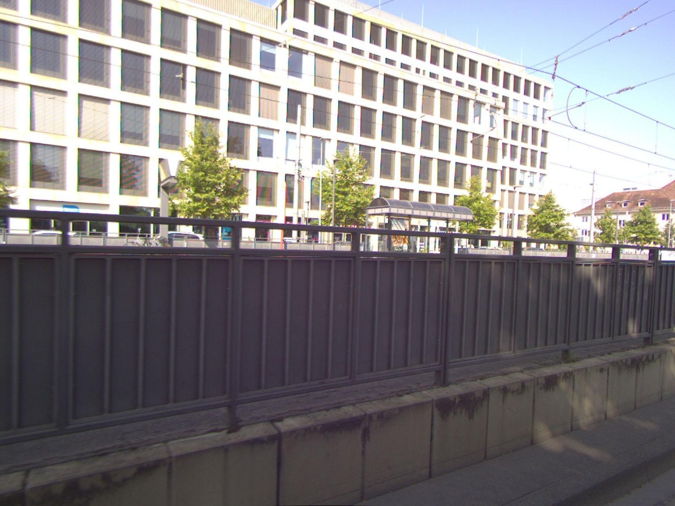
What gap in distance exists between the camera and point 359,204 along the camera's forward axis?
32.2m

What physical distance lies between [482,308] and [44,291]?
1041 cm

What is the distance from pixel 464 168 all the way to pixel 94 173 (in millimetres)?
38990

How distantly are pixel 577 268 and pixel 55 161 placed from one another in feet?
112

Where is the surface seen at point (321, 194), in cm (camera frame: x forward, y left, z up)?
(3285, 129, 444)

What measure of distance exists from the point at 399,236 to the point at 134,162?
84.7 feet

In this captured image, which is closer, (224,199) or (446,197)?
(224,199)

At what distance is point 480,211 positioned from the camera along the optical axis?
131ft

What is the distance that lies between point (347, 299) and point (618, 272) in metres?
28.2

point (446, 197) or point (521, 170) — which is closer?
point (446, 197)

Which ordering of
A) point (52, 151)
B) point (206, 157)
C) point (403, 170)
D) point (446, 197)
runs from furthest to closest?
point (446, 197), point (403, 170), point (52, 151), point (206, 157)

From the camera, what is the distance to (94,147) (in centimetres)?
3003

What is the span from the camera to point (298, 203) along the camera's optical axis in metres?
39.0

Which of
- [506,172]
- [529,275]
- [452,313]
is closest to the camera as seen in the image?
[452,313]

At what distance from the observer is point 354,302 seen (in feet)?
7.70

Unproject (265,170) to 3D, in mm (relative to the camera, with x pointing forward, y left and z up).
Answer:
(37169, 6511, 7089)

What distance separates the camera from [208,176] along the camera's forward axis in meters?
25.6

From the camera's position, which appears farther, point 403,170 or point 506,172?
point 506,172

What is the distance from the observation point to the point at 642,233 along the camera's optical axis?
59436mm

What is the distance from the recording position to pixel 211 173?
86.3 feet

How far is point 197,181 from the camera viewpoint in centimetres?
2642

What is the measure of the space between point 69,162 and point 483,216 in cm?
3481

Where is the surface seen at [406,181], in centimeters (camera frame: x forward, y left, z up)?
(4548, -746, 749)
